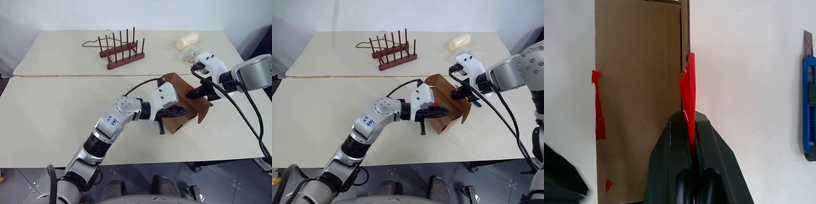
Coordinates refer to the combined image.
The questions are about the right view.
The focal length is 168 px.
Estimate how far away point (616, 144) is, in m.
0.101
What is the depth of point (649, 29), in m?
0.112
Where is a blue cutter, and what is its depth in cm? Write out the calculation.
Location: (809, 106)
Edges: (809, 32), (809, 161)
Span in the image = 161 - 32 = 129 px
Real span: about 15.4 cm
Distance = focal length * real span / span in the image = 168 * 15.4 / 129 = 20.1 cm
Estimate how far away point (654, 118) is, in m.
0.109
